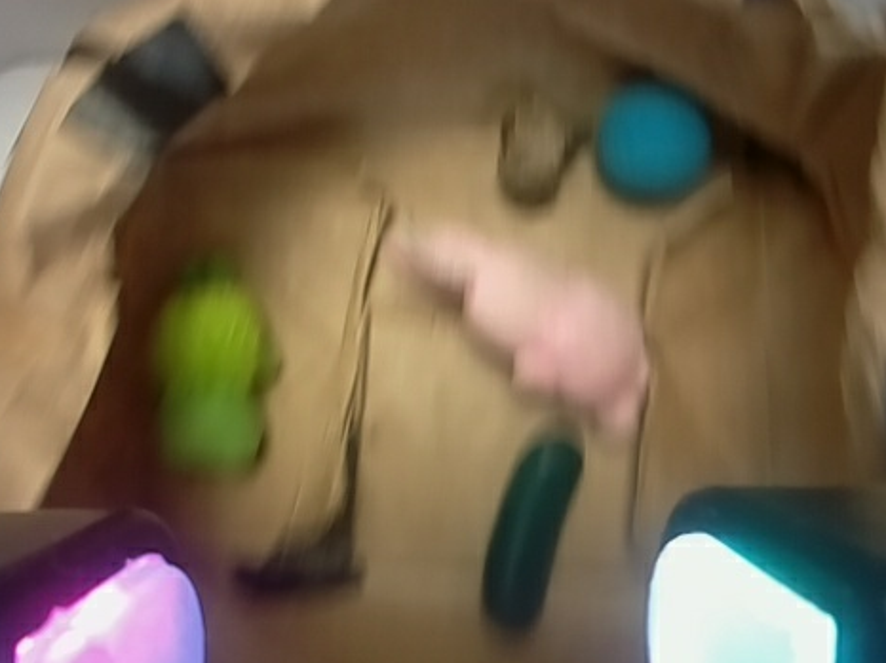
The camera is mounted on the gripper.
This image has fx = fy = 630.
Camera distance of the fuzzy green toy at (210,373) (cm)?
Its depth is about 21.7 cm.
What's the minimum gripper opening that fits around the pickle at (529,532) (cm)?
That'd be about 2.4 cm.
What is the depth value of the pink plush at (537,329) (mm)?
I'd say 204 mm.
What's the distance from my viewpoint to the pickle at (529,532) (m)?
The pickle at (529,532) sits about 0.216 m away.
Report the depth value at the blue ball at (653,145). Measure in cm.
Approximately 21.6 cm.
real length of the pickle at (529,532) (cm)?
Roughly 7.1 cm.
